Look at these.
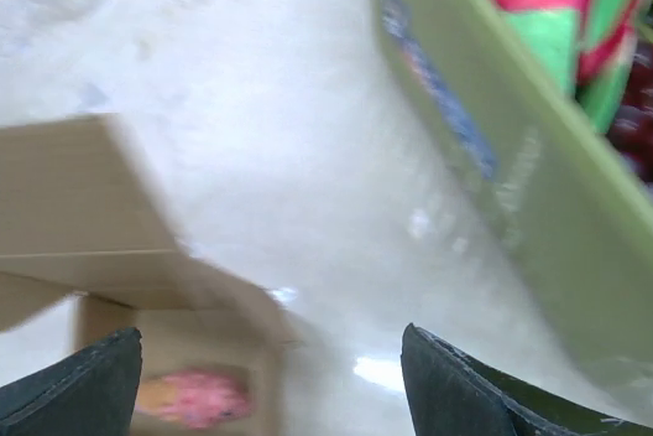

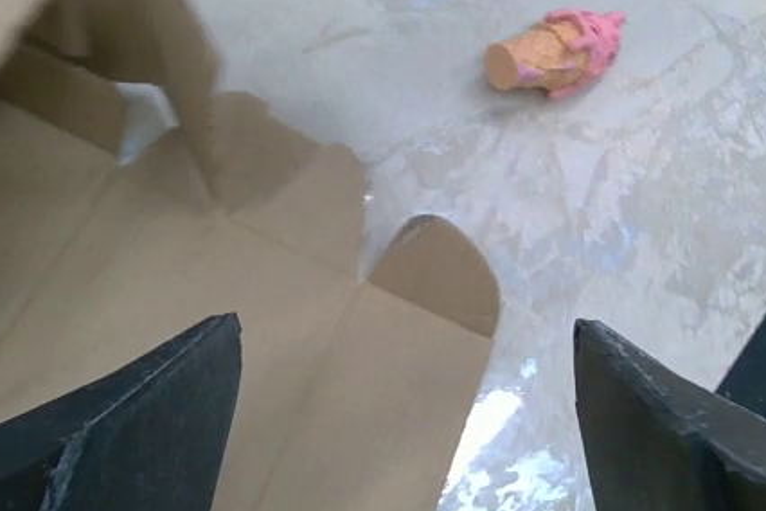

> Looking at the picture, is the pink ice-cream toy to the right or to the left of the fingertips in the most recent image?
Right
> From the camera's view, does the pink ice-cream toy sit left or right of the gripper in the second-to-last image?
Left
